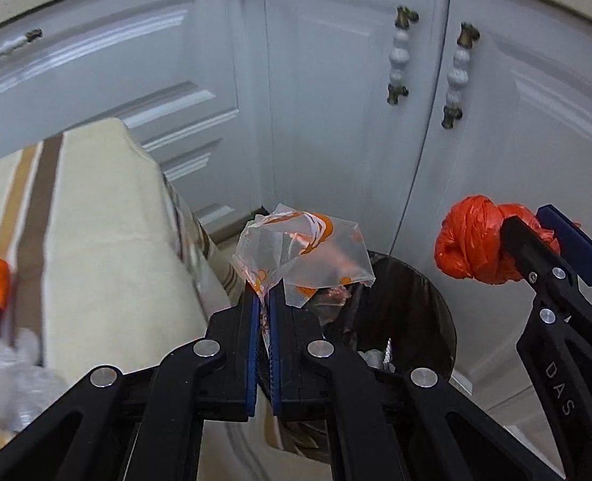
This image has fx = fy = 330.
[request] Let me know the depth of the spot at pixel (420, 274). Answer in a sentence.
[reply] That's 45 cm.
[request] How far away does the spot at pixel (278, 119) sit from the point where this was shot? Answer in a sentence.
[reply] It's roughly 63 cm from the lens.
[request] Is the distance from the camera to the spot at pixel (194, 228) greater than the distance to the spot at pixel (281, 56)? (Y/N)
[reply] N
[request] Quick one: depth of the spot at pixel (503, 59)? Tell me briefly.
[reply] Close to 24 cm.
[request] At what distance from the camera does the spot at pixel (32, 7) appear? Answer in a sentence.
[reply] It's roughly 26 cm from the lens.
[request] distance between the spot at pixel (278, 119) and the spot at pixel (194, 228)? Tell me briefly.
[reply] About 32 cm, straight-line.
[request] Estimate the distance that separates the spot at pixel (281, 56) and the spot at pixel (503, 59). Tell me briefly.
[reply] 38 cm
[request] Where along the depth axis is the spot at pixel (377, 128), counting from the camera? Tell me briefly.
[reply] Estimated at 43 cm.
